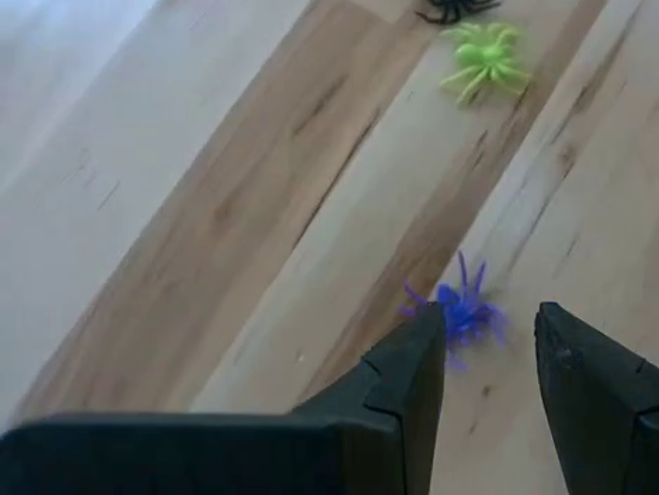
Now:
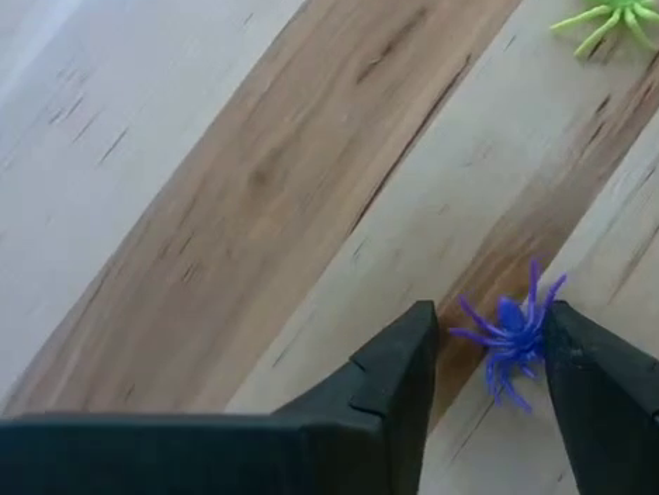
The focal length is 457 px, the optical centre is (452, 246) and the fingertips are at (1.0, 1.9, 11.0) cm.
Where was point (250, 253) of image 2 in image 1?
[215, 270]
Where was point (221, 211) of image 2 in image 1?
[191, 241]
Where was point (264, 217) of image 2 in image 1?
[226, 241]
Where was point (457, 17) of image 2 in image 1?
[368, 81]
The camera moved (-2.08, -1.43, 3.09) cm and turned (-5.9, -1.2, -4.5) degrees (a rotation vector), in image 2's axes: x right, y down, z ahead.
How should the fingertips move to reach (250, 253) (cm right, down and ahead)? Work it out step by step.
In image 1: (215, 270)
Lens distortion: small
With the camera's turn undone = (215, 270) rotated by (5.9, 1.2, 4.5) degrees = (227, 205)
Shift in y = 205 - 253 = -48 px
Pixels from centre = 205 - 246 = -41 px
Depth = (focal length * move down - pixels from centre * move ahead) / shift = (457 * (-1.43) - (-41) * 3.09) / (-48) = (-653.51 - (-126.69)) / (-48) = -526.82 / (-48) = 11.0 cm
Right of the camera = (x - centre x) * depth / focal length = (250 - 452) * 11.0 / 457 = -4.9 cm
Down from the camera = (y - centre y) * depth / focal length = (253 - 246) * 11.0 / 457 = 0.2 cm
Offset = (right, down, depth) - fingertips = (-4.9, 0.2, 11.0) - (1.0, 1.9, 11.0) = (-5.9, -1.7, 0.0) cm
Between the fingers? no
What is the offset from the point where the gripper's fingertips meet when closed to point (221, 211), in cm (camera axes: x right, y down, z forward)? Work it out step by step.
In image 1: (191, 241)
Lens distortion: small
With the camera's turn undone = (191, 241) rotated by (5.9, 1.2, 4.5) degrees = (204, 174)
Shift in y = 174 - 211 = -37 px
Pixels from centre = 174 - 246 = -72 px
Depth = (focal length * move down - pixels from centre * move ahead) / shift = (457 * (-1.43) - (-72) * 3.09) / (-37) = (-653.51 - (-222.48)) / (-37) = -431.03 / (-37) = 11.6 cm
Right of the camera = (x - centre x) * depth / focal length = (221 - 452) * 11.6 / 457 = -5.9 cm
Down from the camera = (y - centre y) * depth / focal length = (211 - 246) * 11.6 / 457 = -0.9 cm
Offset = (right, down, depth) - fingertips = (-5.9, -0.9, 11.6) - (1.0, 1.9, 11.0) = (-6.9, -2.8, 0.6) cm
Between the fingers? no
